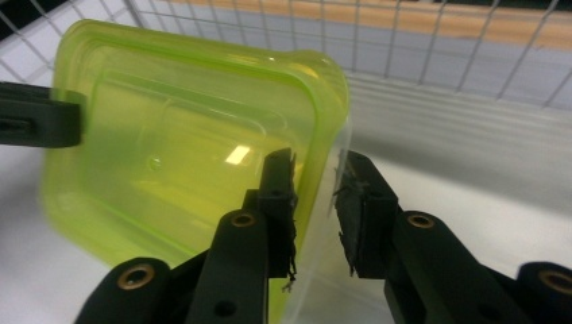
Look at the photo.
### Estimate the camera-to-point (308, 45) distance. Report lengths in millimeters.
275 mm

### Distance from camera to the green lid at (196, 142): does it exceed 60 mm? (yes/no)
Yes

